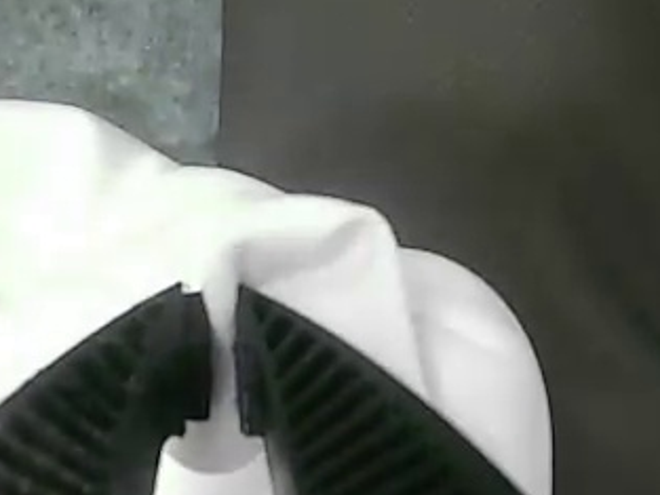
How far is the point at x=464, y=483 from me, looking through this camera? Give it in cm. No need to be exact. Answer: 10 cm
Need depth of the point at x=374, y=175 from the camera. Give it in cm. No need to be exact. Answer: 17 cm
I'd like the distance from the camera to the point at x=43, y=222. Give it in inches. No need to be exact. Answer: 6 in
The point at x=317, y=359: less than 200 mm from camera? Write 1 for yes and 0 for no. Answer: 1
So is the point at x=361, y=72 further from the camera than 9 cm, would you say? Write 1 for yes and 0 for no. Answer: 1
